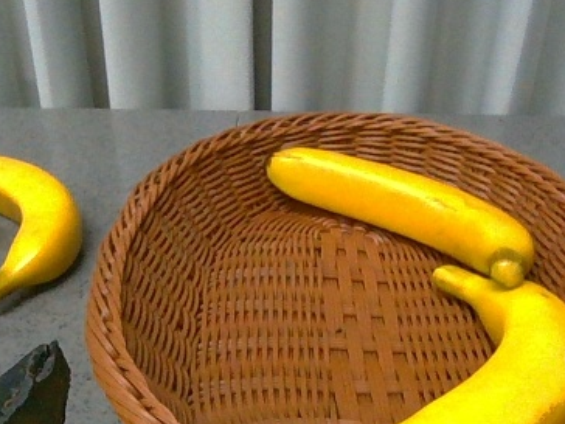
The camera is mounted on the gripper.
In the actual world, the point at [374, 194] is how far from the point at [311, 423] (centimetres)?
16.3cm
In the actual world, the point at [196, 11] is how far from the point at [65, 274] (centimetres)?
34.5cm
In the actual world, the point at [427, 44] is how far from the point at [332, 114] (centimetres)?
24.5cm
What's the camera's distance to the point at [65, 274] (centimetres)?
38.1cm
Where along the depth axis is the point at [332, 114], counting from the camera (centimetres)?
44.2cm
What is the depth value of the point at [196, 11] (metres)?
0.622m
